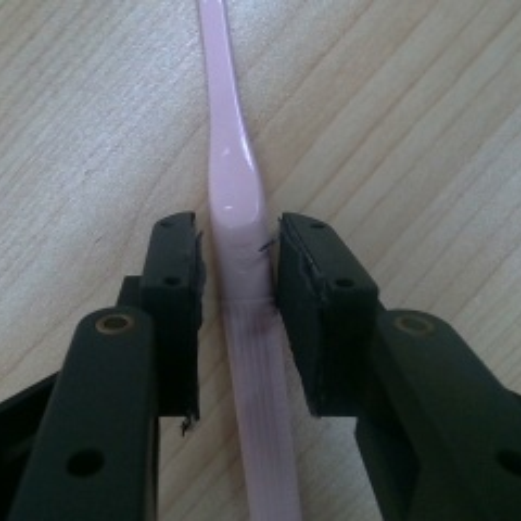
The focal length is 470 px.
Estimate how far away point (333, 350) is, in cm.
7.7
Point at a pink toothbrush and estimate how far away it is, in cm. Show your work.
Location: (233, 185)
Endpoints: (217, 264), (269, 257)
Size in pixels = sqrt((269 - 217)^2 + (264 - 257)^2) = 52 px
Actual size: about 1.1 cm
Depth = focal length * actual size / size in pixels = 470 * 1.1 / 52 = 9.9 cm
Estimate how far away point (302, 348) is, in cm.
8.5
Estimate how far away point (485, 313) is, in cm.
11.5
